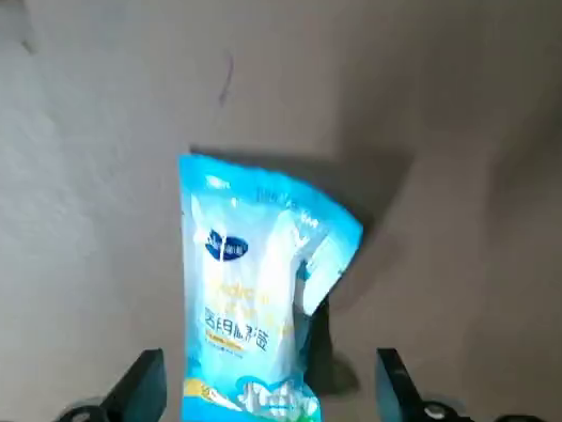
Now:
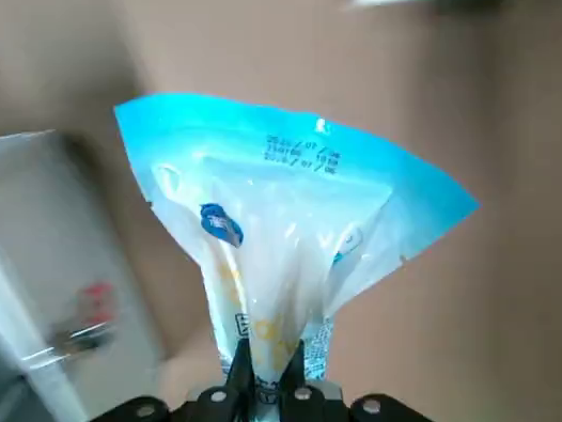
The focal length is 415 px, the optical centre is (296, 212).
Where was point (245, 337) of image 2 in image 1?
moved
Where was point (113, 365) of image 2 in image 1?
out of view
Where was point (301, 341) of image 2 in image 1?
moved
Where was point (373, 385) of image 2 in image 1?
out of view
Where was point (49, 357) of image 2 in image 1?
out of view
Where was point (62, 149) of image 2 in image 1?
out of view
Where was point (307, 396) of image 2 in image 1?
on the gripper
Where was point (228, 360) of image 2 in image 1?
moved
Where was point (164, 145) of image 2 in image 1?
moved
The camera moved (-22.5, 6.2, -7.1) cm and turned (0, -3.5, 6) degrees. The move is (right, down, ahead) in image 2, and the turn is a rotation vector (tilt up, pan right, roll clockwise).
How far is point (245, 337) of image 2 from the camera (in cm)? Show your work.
Match in image 1: it moved, so can't triangulate
Depth by eye ≈ 15.0 cm
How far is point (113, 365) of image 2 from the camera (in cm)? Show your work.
Match in image 1: out of view, so can't triangulate
Depth by eye ≈ 33.9 cm
